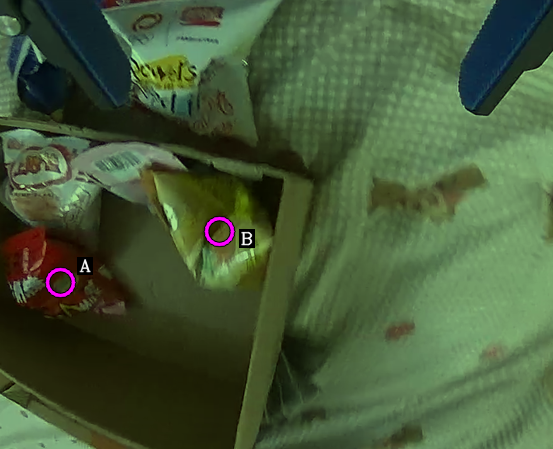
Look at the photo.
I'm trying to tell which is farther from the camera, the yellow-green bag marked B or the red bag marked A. The farther one is the red bag.
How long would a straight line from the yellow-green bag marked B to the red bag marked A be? Looks like 6.0 inches.
